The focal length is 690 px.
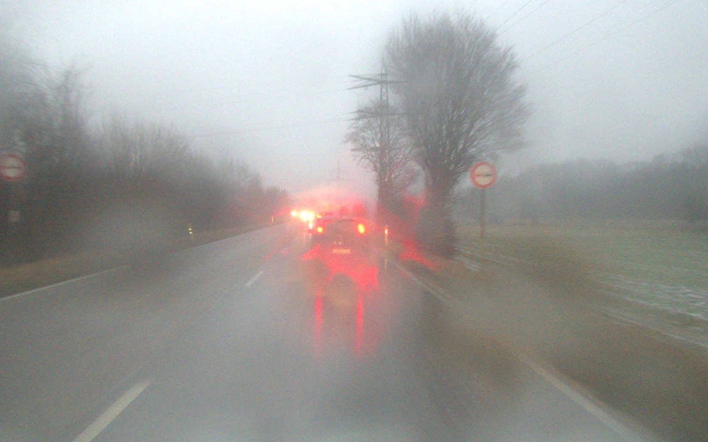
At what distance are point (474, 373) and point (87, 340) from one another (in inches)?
379

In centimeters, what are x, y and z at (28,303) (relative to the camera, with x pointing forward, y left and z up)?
(1134, 538, -130)

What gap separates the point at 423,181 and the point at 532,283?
317cm

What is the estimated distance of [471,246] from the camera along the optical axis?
15.6 metres

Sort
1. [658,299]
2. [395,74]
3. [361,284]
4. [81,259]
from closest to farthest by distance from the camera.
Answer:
[361,284]
[81,259]
[658,299]
[395,74]

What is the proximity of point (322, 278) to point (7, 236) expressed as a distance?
10.6m

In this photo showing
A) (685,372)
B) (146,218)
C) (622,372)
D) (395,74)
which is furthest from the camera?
(146,218)

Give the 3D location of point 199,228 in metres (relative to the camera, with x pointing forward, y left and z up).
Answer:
(32.64, 7.32, -0.35)

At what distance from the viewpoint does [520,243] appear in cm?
1558

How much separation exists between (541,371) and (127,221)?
3287cm

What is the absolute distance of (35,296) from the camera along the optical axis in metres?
12.7

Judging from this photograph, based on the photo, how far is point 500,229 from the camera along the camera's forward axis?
50.7 feet

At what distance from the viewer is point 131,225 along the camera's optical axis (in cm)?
3713

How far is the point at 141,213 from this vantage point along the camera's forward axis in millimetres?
43512

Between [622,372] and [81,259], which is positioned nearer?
[622,372]

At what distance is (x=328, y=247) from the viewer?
18.2 m

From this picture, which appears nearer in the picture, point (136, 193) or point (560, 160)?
point (560, 160)

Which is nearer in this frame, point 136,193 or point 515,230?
point 515,230

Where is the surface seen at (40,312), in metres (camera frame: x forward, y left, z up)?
(10.78, 4.91, -1.37)

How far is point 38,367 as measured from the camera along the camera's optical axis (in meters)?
6.90

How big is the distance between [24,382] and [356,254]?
1235cm

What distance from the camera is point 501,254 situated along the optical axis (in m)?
15.4

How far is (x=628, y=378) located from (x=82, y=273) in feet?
45.8
